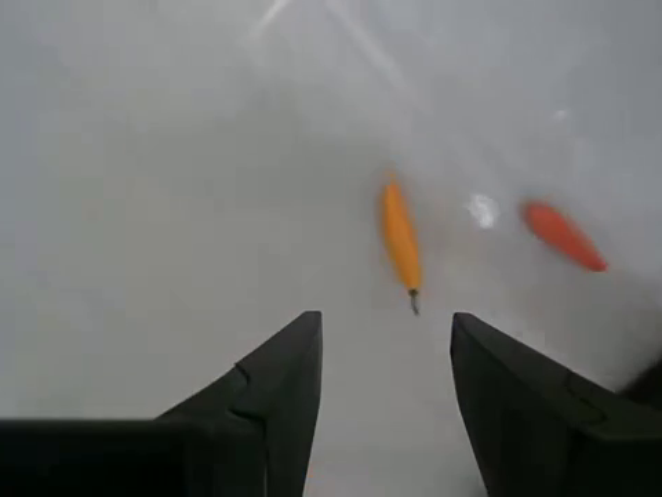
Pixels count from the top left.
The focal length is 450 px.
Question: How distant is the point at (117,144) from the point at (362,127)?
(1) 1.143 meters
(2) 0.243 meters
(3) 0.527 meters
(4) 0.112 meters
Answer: 4

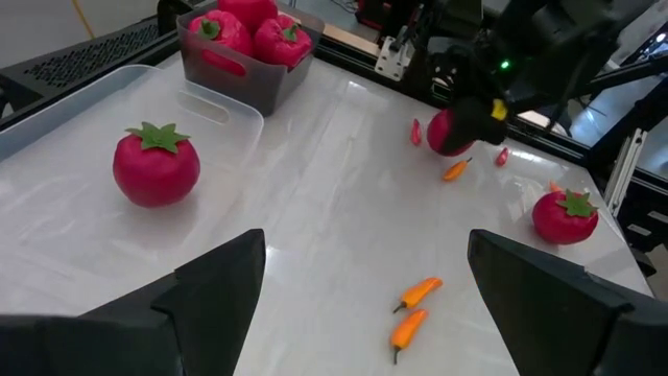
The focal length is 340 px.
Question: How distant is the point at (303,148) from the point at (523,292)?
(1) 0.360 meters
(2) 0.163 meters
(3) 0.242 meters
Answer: 1

